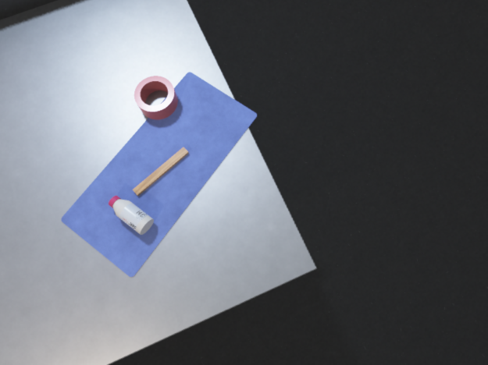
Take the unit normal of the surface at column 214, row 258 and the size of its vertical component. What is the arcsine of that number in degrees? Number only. 90
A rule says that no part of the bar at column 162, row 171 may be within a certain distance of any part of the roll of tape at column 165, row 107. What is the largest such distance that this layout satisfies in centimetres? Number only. 11
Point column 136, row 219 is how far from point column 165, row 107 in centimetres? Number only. 30
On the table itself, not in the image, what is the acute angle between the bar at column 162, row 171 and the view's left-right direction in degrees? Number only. 43
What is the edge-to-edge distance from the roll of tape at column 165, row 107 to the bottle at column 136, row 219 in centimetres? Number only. 23
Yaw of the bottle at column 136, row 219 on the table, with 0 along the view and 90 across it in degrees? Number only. 54
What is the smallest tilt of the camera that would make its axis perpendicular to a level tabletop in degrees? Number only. 15
